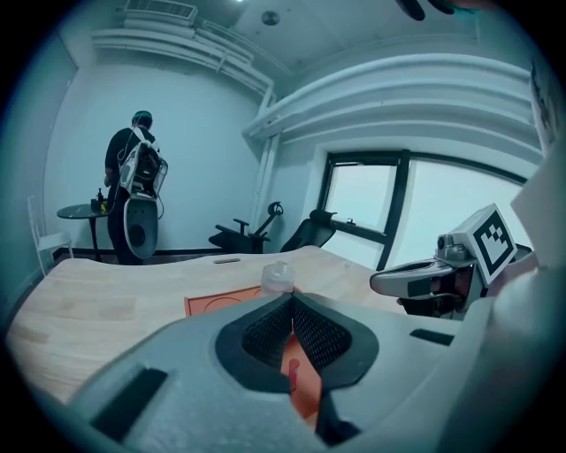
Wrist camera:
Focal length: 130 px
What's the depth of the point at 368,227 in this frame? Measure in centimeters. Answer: Its depth is about 127.6 cm.
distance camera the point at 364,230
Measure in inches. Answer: Somewhere near 49.8 in.
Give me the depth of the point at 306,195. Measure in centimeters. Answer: 150.8 cm from the camera.
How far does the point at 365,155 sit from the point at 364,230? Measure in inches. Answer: ~32.7 in
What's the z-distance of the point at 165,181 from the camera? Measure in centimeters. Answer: Approximately 128.3 cm.
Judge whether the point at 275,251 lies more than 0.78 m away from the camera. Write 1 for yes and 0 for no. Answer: 1
